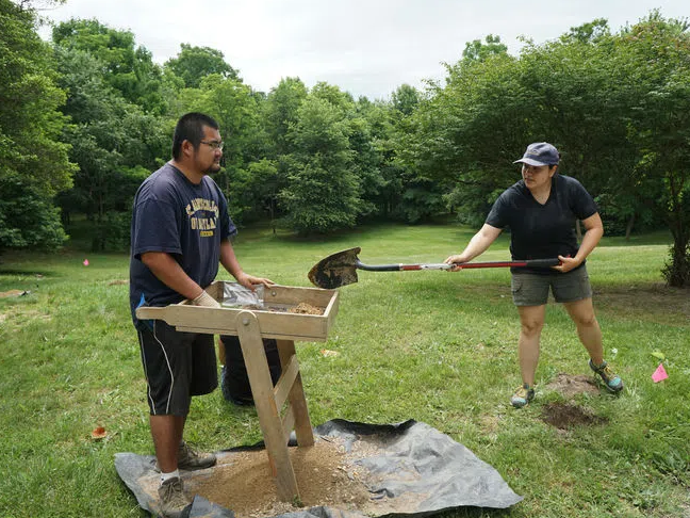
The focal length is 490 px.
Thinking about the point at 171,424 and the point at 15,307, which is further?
the point at 15,307

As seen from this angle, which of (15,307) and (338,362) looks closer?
(338,362)

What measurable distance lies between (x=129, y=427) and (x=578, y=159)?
8.96 meters

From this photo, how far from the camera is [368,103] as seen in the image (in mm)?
47675

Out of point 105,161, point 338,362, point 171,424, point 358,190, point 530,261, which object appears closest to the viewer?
point 171,424

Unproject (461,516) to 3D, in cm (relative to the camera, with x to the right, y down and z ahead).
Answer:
(64, 142, 271)

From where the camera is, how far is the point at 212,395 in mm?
4365

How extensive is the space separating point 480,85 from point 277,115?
101 feet

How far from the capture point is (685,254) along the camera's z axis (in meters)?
9.52

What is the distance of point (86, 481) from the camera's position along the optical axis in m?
3.07

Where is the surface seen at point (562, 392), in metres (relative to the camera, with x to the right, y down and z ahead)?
(1.93, 1.18, 4.31)

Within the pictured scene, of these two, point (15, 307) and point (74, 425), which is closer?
point (74, 425)

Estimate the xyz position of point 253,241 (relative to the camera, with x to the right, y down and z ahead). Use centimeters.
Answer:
(-619, -121, 3345)

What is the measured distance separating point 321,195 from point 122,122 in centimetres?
1280

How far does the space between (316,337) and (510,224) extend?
223 cm

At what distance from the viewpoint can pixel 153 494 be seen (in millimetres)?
2932

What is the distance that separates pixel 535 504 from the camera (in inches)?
113

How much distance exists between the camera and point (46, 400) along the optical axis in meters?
4.35

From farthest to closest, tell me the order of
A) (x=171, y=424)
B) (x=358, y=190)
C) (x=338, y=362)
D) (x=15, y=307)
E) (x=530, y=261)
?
(x=358, y=190)
(x=15, y=307)
(x=338, y=362)
(x=530, y=261)
(x=171, y=424)

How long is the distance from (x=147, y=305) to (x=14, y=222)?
810 inches

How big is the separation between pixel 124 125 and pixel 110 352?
83.2 ft

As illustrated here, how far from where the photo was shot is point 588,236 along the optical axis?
151 inches

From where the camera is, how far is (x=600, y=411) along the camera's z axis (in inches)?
154
